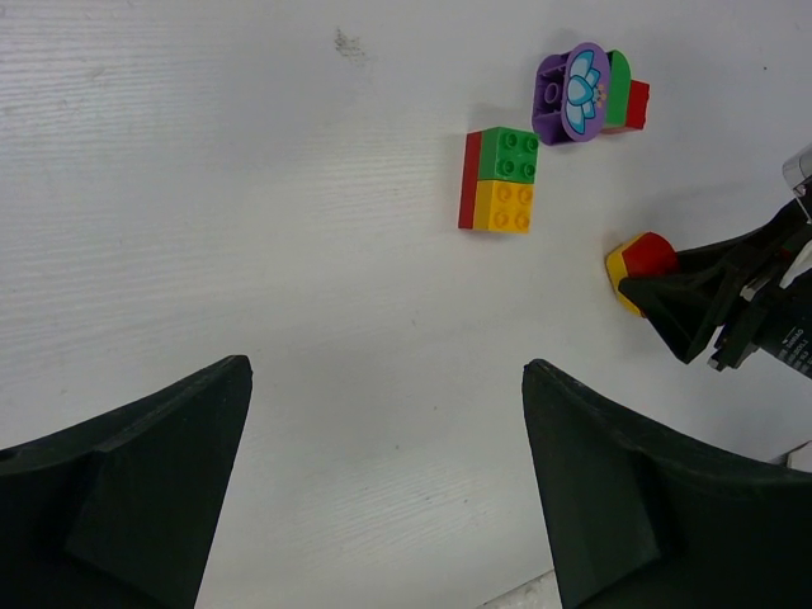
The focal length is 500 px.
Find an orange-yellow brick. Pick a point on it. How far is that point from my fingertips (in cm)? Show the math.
Where the fingertips would meet: pixel (382, 368), depth ≈ 14.9 cm
Orange-yellow brick: pixel (503, 209), depth ≈ 31.0 cm
Ahead = object depth - fingertip depth = 31.0 - 14.9 = 16.1 cm
Right of the fingertips ≈ 6.9 cm
Down from the fingertips ≈ -8.1 cm
Distance = sqrt(ahead^2 + right^2 + down^2) = sqrt(16.1^2 + 6.9^2 + (-8.1)^2) = 19.3 cm
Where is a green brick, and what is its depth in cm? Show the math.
Position in the image: (509, 155)
Edges: (481, 152), (536, 157)
Size in the image = sqrt((536 - 481)^2 + (157 - 152)^2) = 55 px
Actual size ≈ 3.4 cm
Depth = focal length * actual size / size in the image = 500 * 3.4 / 55 = 30.9 cm
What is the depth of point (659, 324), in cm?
36.7
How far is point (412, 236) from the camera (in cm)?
33.0
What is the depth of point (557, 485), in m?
0.115
